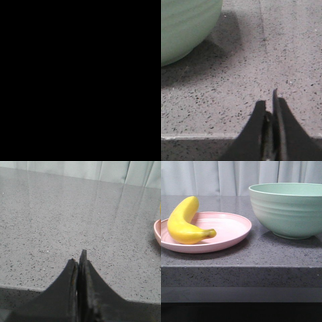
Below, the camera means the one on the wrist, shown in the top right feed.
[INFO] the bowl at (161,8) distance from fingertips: 0.140 meters
